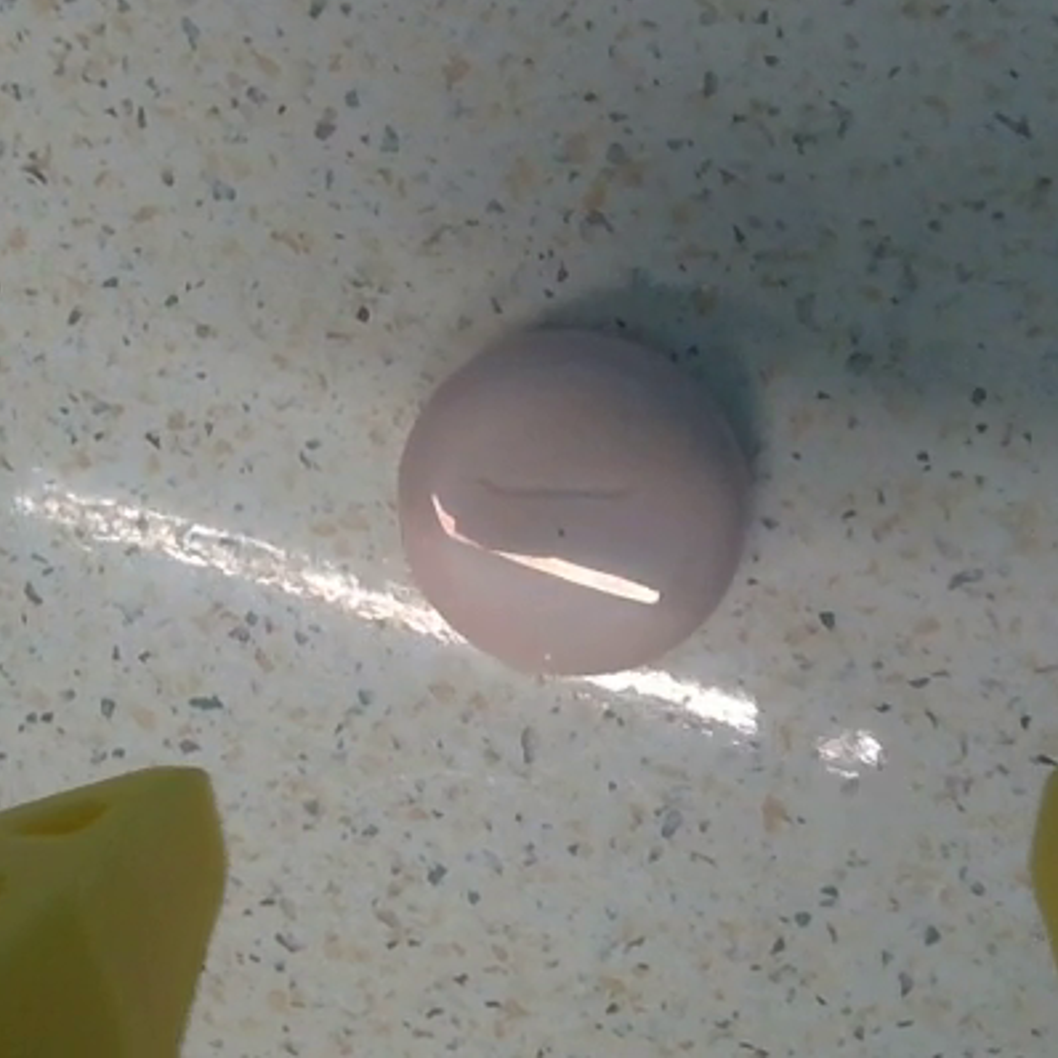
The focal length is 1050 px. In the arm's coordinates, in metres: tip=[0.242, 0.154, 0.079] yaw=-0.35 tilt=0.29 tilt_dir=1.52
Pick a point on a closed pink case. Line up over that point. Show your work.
Closed pink case: pixel (575, 495)
Where the gripper would land: (655, 617)
Gap right in the image ≈ -0.011 m
Gap up in the image ≈ 0.017 m
Image right, in the arm's axes = (cos(yaw), sin(yaw)) = (cos(-0.35), sin(-0.35)) = (0.939, -0.343)
Image up, in the arm's axes = (-sin(yaw), cos(yaw)) = (0.343, 0.939)
Move = gap right · image right + gap up · image up = -0.011 · (0.939, -0.343) + 0.017 · (0.343, 0.939) = (-0.004, 0.020) m
Target = tip + move = (0.242, 0.154) + (-0.004, 0.020) = (0.238, 0.174) m
Distance to move = √((-0.004)² + 0.020²) = 0.02040 m
Already lined up (within 0.02 m)? 0.02040 ≥ 0.02, so no
